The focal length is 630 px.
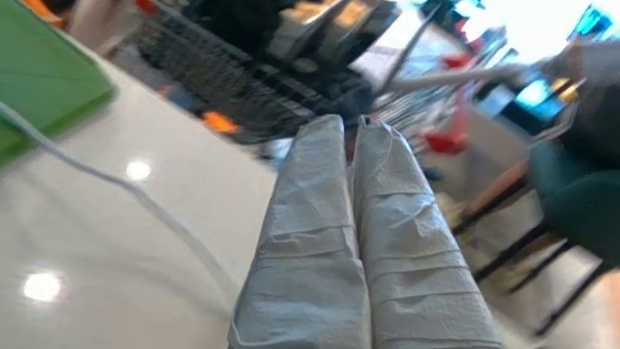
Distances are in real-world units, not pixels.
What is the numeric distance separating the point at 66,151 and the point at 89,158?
0.088 feet

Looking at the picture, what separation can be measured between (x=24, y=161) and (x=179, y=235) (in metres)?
0.19

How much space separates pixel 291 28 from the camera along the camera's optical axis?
1328mm

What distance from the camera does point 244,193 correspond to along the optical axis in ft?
2.74

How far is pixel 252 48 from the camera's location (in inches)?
53.28

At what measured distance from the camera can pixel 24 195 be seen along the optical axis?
645mm

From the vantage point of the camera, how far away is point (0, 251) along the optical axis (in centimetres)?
58.9

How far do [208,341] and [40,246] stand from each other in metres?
0.20

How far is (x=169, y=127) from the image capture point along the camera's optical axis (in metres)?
0.85

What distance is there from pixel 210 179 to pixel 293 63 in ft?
1.94

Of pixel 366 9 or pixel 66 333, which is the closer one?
pixel 66 333

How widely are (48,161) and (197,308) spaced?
0.23 meters

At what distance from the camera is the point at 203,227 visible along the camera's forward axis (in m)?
0.75

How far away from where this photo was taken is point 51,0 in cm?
208.1

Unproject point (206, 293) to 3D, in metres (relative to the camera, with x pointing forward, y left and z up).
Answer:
(0.696, 0.115, -0.132)

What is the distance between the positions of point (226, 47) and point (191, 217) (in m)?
0.66

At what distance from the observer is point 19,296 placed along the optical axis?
56.9 centimetres

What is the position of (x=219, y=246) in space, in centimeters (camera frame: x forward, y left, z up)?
(74.3, 10.8, -8.6)

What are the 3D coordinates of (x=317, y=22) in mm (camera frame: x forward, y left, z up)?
(1342, -14, 322)
